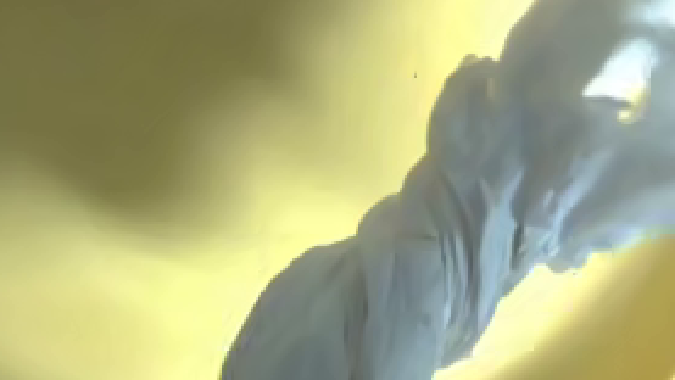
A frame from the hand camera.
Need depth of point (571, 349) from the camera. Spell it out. sixteen centimetres
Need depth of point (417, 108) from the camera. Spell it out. sixteen centimetres
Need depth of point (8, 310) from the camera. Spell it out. fourteen centimetres
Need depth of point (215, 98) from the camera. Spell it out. fifteen centimetres
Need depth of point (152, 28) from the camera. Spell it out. fourteen centimetres
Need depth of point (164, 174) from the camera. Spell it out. fifteen centimetres
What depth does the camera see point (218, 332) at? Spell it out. fifteen centimetres
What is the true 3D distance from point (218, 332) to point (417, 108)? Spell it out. six centimetres
